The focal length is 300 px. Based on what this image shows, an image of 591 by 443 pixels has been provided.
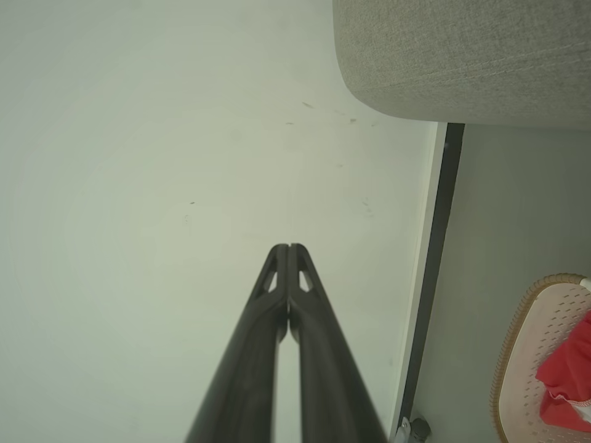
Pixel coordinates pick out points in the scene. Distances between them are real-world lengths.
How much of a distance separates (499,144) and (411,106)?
1.102 feet

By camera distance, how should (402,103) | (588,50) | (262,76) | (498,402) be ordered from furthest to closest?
(262,76)
(498,402)
(402,103)
(588,50)

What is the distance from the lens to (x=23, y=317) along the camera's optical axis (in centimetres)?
66.4

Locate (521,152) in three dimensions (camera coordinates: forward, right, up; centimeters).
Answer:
(50.3, 38.6, 11.8)

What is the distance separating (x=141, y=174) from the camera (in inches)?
23.43

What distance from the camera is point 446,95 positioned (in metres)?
0.250

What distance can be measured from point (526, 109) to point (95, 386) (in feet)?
3.397

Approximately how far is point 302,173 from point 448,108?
37.0cm

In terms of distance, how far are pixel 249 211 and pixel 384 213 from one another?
30.0cm

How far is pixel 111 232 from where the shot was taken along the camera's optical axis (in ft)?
2.058

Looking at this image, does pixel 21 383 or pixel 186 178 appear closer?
pixel 186 178

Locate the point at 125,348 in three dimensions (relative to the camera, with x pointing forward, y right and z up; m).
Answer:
(0.735, -0.428, -0.320)

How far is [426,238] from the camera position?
27.51 inches

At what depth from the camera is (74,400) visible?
77.5cm

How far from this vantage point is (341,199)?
655 millimetres

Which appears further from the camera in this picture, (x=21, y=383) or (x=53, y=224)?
(x=21, y=383)

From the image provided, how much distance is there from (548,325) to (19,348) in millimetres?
1066

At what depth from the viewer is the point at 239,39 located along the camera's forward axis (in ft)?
1.749

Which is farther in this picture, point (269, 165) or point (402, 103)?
point (269, 165)

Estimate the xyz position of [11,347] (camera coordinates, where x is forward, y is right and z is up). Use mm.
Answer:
(688, -688, -303)

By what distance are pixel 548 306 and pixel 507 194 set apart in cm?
26.0

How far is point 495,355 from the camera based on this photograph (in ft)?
1.881

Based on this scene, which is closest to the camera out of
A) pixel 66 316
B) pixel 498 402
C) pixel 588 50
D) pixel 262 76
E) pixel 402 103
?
pixel 588 50
